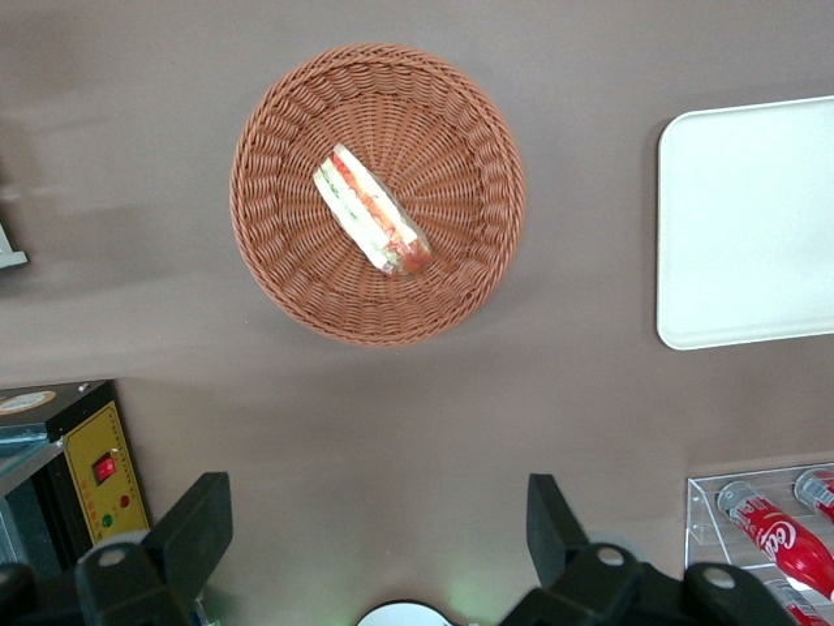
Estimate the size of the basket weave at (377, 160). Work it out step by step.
Physical size ≈ 28.9 cm
Opposite edges: (377, 46), (377, 344)
Size in the image = 344 − 46 = 298 px
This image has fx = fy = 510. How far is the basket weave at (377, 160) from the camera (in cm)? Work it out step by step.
Distance = focal length × physical size ÷ size in the image = 510 × 28.9 ÷ 298 = 49.5 cm
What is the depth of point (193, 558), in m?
0.124
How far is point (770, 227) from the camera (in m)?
0.569
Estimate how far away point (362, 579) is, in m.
0.679
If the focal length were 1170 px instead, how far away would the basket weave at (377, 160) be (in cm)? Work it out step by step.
Distance = focal length × physical size ÷ size in the image = 1170 × 28.9 ÷ 298 = 113.5 cm
